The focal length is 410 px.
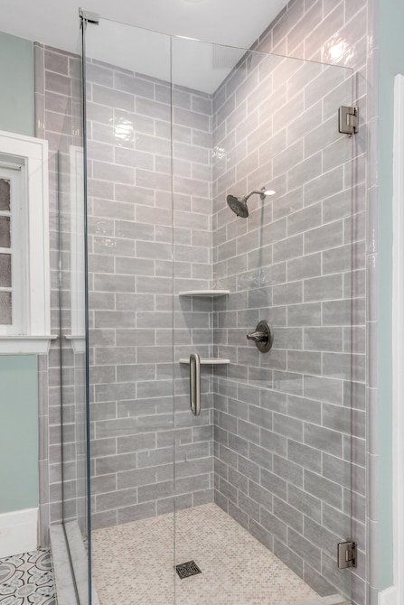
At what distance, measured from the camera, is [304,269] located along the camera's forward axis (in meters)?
1.62

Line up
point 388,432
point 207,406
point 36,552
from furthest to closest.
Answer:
point 36,552 > point 207,406 > point 388,432

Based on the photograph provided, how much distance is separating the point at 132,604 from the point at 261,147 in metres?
1.80

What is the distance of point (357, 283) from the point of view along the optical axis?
4.84 ft

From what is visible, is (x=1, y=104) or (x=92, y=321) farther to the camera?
(x=1, y=104)

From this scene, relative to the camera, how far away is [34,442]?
218 cm

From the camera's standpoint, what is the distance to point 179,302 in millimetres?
1547

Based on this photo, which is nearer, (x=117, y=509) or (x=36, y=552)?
(x=117, y=509)

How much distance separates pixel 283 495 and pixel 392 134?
4.79ft

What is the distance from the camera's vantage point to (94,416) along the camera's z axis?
54.8 inches

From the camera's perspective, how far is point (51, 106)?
2318 mm

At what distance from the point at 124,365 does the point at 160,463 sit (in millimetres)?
381

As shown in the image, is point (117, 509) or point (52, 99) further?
point (52, 99)

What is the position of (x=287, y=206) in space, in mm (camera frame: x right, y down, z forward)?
(348, -381, 1685)

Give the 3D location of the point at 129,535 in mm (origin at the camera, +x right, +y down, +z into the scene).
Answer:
(-260, 842, 1436)

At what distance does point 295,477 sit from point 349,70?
5.16 ft

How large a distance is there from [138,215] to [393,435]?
121 cm

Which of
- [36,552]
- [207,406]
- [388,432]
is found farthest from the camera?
[36,552]

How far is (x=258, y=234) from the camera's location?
172 cm

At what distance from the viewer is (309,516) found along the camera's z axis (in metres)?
1.57

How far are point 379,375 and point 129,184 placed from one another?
1.11 meters

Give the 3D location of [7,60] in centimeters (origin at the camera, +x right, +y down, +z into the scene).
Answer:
(-98, -122, 228)

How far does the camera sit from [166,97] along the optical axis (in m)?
1.61
